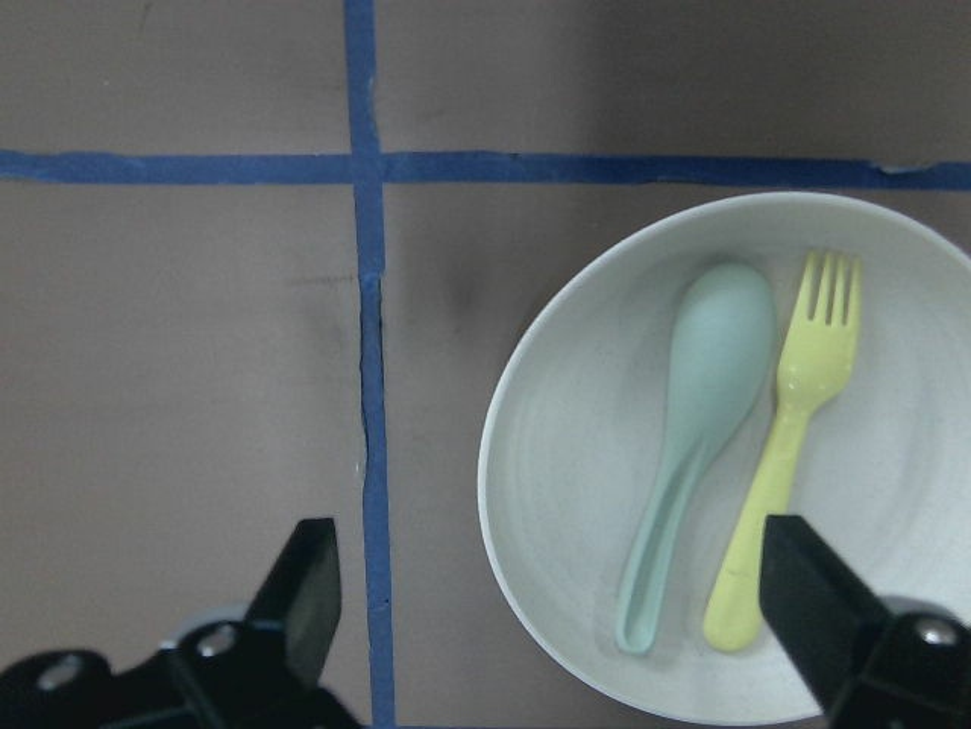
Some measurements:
| finger-to-spoon at (722,340) gap | 11cm |
| the fork at (817,357) sideways correction | Right: 10cm |
| the plate at (574,421) ahead of fingertips along the approach axis | 11cm |
| lateral correction for the plate at (574,421) | Right |
| fingers-to-fork at (817,357) vertical offset, tool frame | Up: 2cm |
| the fork at (817,357) depth value | 24cm |
